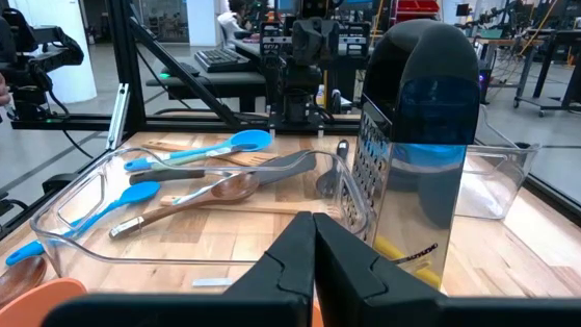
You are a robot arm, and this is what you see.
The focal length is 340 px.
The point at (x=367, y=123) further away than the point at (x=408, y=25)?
Yes

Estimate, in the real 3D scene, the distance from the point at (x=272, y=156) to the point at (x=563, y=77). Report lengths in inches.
approx 236 inches

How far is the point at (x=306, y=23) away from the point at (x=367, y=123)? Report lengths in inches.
It's about 12 inches.

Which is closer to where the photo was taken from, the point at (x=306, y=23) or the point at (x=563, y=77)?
The point at (x=306, y=23) is the nearer one.

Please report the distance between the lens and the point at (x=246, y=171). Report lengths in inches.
It's about 20 inches away.

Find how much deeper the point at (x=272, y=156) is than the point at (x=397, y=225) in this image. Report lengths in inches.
15 inches farther.

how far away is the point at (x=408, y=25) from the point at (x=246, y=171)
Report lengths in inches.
Roughly 13 inches.

